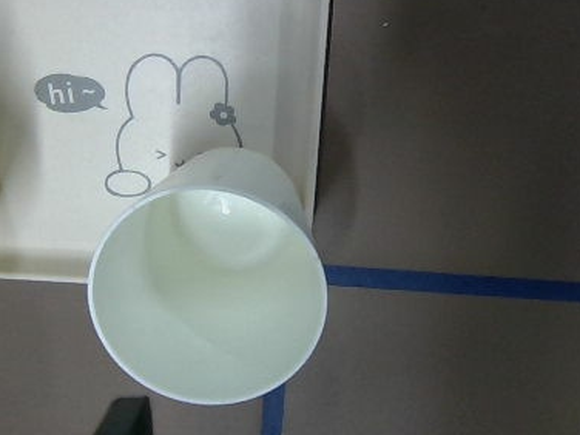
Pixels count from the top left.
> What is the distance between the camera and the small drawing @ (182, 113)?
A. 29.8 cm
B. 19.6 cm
A
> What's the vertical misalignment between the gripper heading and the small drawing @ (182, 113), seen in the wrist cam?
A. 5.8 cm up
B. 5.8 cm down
A
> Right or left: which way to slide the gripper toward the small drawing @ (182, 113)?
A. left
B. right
A
